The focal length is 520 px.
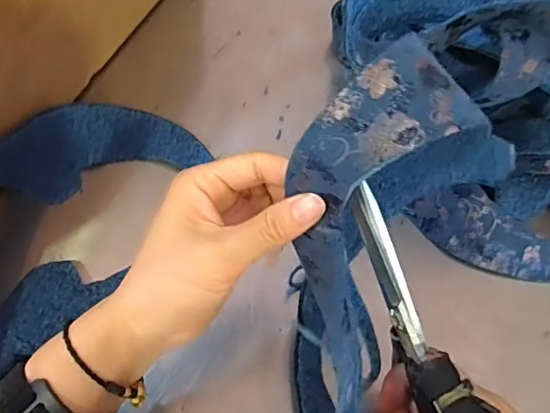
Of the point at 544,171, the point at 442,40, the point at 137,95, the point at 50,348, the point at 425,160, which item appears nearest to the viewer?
the point at 50,348

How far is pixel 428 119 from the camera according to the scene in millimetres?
228

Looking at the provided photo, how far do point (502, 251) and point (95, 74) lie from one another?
14.82 inches

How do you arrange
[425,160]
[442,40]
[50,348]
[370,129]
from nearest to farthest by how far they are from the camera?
[370,129] → [50,348] → [425,160] → [442,40]

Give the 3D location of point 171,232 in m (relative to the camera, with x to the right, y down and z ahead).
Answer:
(-0.052, 0.013, 0.256)

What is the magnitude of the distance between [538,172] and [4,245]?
43.0 cm

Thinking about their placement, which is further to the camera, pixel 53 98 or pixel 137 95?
pixel 137 95

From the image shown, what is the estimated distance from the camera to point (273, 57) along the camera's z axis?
507 millimetres

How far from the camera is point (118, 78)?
481 mm

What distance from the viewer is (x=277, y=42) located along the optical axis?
0.518 meters

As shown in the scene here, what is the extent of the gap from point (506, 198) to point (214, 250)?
25.5 cm

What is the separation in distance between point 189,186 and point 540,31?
0.237 meters

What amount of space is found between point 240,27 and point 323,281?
0.349 metres

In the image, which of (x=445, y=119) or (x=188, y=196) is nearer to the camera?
(x=445, y=119)

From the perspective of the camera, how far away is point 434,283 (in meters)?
0.391

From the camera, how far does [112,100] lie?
0.469 metres

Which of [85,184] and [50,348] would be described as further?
[85,184]

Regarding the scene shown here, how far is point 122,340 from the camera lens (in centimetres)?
25.1

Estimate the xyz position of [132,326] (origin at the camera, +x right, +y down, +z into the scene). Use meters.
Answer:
(-0.070, 0.058, 0.249)

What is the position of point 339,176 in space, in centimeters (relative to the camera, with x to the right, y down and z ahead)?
(2.8, -1.4, 23.7)

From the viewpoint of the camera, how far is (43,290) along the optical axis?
0.358 m

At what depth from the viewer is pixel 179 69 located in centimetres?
49.5

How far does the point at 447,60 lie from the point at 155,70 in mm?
263
